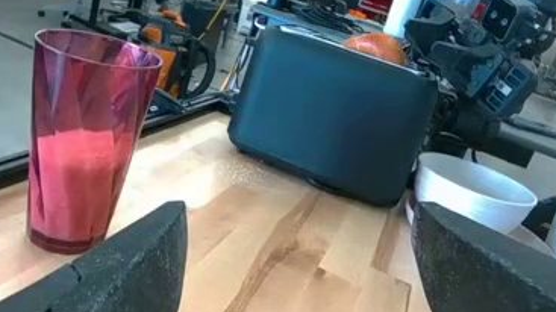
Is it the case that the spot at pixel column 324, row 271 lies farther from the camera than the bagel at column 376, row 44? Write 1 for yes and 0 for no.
0
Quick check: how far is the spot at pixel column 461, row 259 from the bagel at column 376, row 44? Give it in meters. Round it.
roughly 0.55 m
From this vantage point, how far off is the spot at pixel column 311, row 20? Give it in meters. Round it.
roughly 1.19 m
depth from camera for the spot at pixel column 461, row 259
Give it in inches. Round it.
roughly 3 in
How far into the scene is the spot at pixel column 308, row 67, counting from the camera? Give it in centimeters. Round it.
roughly 60 cm
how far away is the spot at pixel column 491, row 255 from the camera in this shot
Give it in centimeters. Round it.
roughly 8 cm
